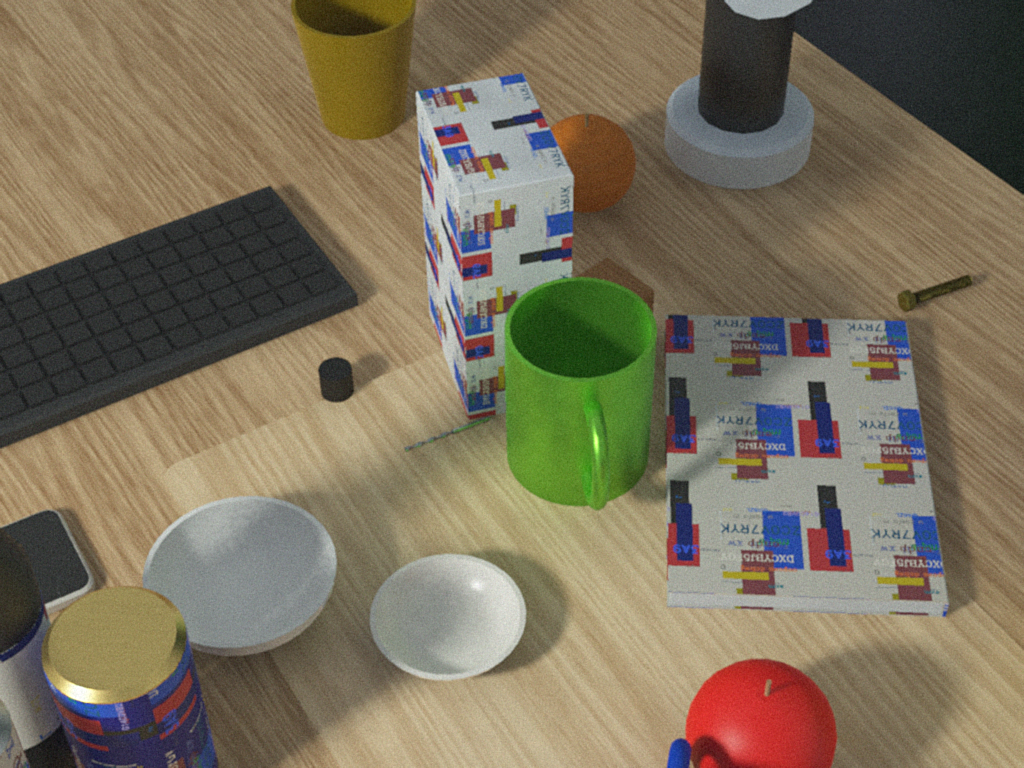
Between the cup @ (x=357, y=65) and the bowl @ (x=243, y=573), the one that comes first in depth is the bowl.
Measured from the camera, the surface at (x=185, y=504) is 1014 mm away.
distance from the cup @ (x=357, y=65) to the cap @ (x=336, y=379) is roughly 258 mm
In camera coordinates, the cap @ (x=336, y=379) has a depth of 1057 mm.
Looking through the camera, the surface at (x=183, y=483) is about 1025 mm away.
